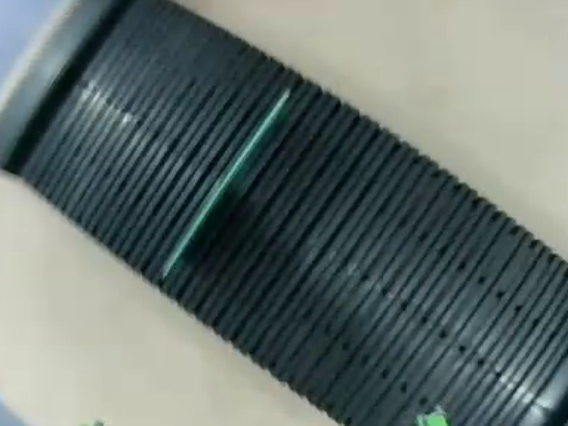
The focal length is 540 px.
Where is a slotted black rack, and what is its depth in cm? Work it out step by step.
Location: (355, 268)
Endpoints: (243, 351), (397, 138)
Span in pixels = √((397 - 243)² + (351 - 138)²) = 263 px
Actual span ≈ 17.6 cm
Distance from the camera = focal length × actual span / span in pixels = 540 × 17.6 / 263 = 36.1 cm
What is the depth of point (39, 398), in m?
0.41
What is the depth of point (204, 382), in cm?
38.1
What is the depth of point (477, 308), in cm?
33.1
